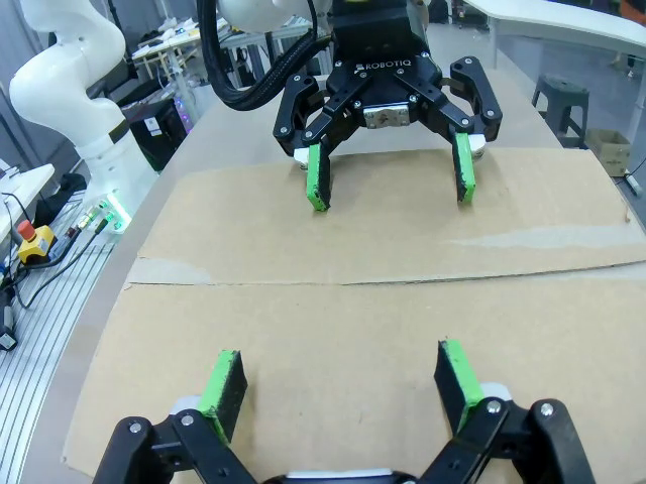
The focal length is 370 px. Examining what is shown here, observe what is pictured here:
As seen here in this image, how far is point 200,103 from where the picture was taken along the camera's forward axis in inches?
79.56

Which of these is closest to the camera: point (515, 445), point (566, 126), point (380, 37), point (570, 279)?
point (515, 445)

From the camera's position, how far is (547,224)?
0.643ft

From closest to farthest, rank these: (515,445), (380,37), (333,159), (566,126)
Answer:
(515,445), (380,37), (333,159), (566,126)

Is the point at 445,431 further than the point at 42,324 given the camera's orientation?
No

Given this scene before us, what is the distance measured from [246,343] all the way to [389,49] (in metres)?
0.210

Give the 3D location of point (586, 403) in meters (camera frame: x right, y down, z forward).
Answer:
(0.110, 0.064, 0.115)

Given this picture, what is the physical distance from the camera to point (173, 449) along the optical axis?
0.085 m

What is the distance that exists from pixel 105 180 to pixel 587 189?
2.320ft

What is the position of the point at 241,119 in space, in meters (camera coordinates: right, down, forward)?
(-0.142, -0.226, 0.591)

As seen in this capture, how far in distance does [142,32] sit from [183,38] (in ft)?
10.257

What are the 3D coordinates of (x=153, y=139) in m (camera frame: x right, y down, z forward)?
(-0.997, -0.649, 1.912)

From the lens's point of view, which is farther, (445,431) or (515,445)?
(445,431)

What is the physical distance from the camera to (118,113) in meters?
0.556

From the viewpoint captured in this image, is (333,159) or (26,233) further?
(26,233)

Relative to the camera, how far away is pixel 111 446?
0.076 m

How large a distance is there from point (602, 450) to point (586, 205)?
0.533 feet

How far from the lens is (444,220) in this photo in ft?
0.696

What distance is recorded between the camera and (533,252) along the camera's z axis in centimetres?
18.5

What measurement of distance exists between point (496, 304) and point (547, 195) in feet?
0.325

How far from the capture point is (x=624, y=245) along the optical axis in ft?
0.567

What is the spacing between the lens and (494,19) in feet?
3.302

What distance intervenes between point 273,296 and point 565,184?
0.211m
